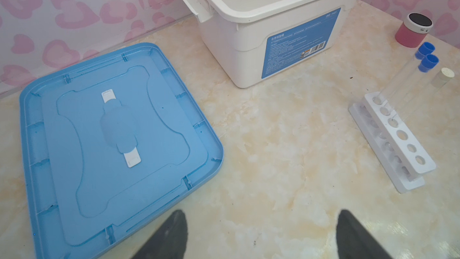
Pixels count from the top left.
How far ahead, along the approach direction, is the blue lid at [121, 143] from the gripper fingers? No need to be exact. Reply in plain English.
The axial distance from the jaws to the blue lid at [121, 143] is 224mm.

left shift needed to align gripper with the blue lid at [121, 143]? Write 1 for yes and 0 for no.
1

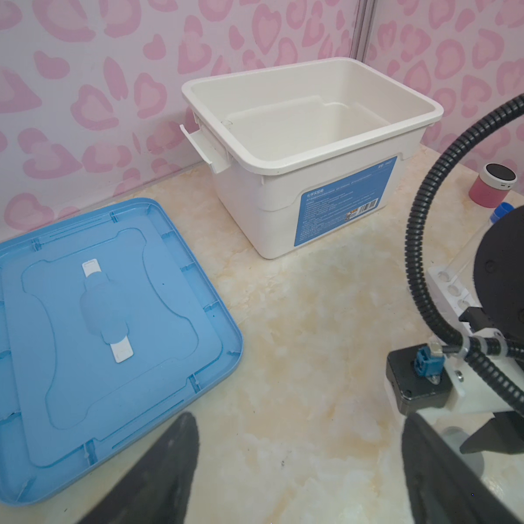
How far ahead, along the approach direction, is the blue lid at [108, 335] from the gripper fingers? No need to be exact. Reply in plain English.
The axial distance from the jaws to the blue lid at [108, 335] is 219mm.

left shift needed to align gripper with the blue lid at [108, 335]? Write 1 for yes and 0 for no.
1

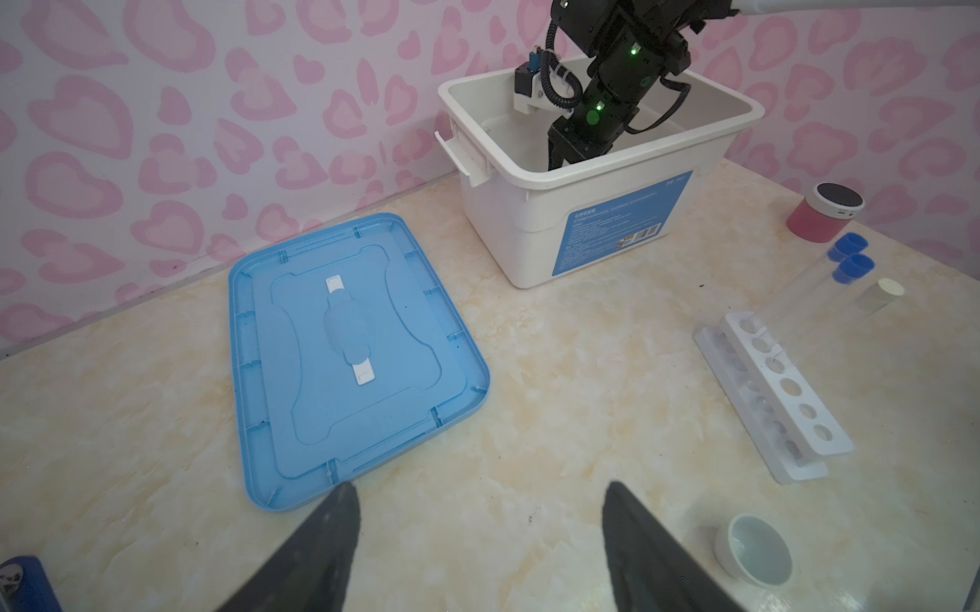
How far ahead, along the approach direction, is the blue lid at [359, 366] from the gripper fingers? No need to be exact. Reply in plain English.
The axial distance from the jaws to the blue lid at [359, 366] is 255mm.

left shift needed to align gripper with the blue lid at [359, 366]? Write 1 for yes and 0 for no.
1

